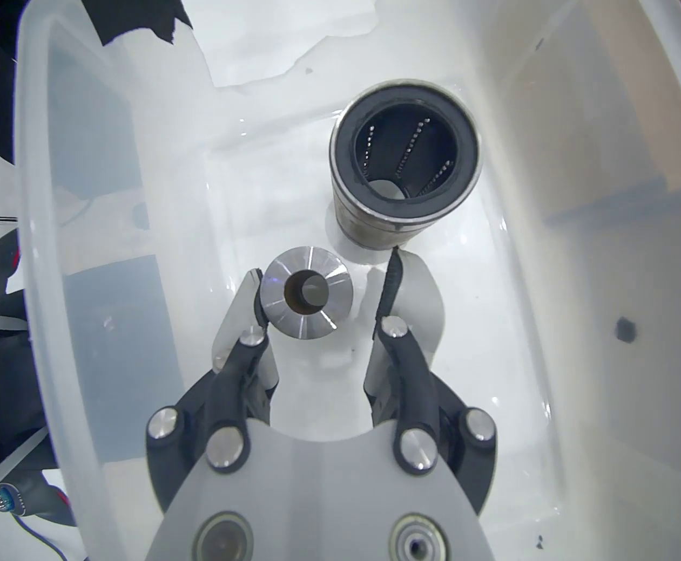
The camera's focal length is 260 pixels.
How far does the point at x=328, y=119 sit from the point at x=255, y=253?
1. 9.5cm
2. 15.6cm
1. 9.5cm
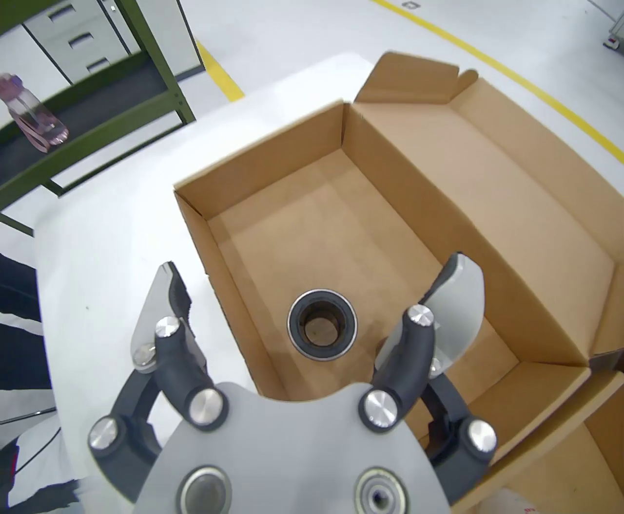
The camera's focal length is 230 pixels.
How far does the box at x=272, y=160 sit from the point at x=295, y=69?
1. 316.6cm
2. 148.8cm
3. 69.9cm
2. 148.8cm
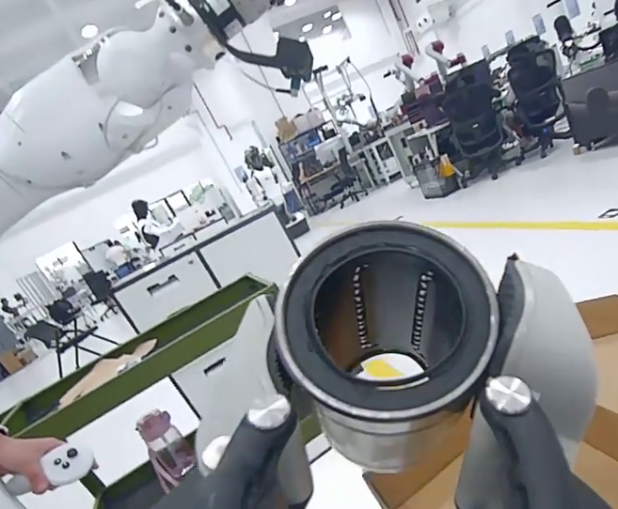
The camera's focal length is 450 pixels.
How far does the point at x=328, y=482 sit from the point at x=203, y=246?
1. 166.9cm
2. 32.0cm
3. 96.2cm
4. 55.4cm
1. 166.9cm
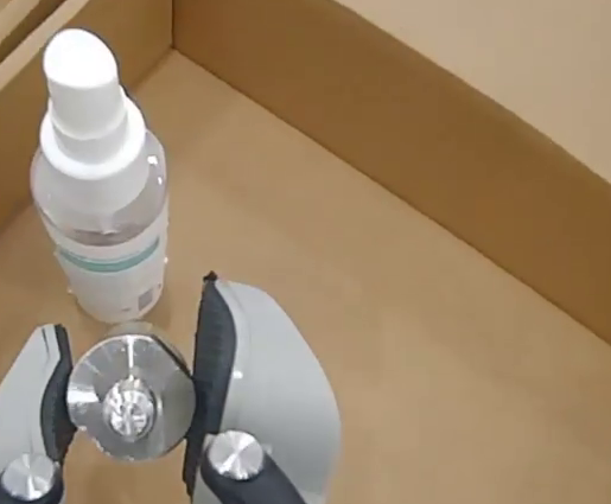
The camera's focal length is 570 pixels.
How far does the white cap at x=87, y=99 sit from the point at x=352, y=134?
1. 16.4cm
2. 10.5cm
1. 16.4cm
